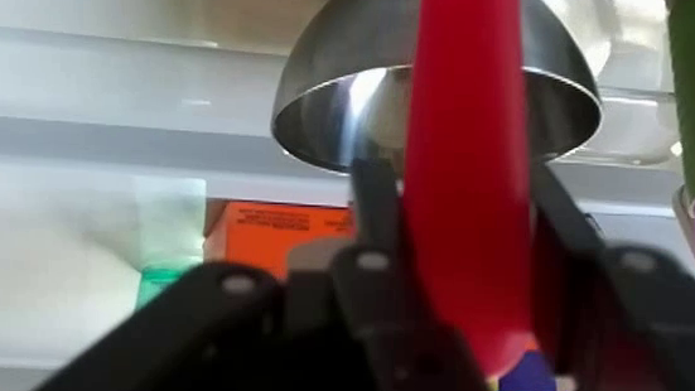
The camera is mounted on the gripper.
1. Has the spot at (651, 206) got more than 50 inches of space between it and the camera? Return a boolean.
false
2. Report the depth value at the spot at (228, 221).
I'd estimate 23.6 inches.
3. So which is further, the spot at (671, 44) or the spot at (117, 366)?
The spot at (671, 44), it's more distant.
